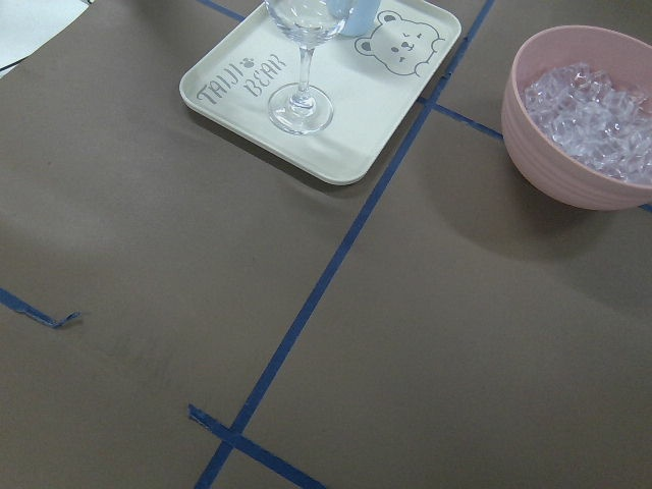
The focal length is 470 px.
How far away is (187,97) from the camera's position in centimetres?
49.6

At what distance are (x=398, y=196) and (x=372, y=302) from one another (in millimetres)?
118

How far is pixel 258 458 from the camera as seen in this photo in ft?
1.15

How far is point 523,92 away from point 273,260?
30.1cm

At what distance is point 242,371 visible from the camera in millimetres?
379

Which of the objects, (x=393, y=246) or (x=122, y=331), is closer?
(x=122, y=331)

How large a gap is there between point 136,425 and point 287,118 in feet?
1.05

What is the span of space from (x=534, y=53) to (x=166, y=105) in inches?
14.96

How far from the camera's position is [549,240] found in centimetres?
46.7

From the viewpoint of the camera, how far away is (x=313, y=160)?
481 mm

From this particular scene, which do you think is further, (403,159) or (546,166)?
(403,159)

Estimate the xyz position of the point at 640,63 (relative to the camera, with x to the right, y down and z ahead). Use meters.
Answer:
(0.323, -0.189, 0.485)

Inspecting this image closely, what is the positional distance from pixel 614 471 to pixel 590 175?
23.8cm

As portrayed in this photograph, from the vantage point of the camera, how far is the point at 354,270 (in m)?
0.43

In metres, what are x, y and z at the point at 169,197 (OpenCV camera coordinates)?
(-0.147, -0.047, 0.445)

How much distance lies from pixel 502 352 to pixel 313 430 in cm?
17.5

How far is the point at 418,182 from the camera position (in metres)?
0.48

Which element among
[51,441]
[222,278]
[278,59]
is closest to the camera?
[51,441]

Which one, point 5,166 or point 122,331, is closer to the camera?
point 122,331

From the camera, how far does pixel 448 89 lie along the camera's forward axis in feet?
1.80

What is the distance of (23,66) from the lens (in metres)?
0.50

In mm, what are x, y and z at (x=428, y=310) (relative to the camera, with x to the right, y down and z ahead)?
(90, 56, 420)

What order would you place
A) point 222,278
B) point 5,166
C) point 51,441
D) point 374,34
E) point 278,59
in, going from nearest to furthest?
point 51,441, point 222,278, point 5,166, point 278,59, point 374,34
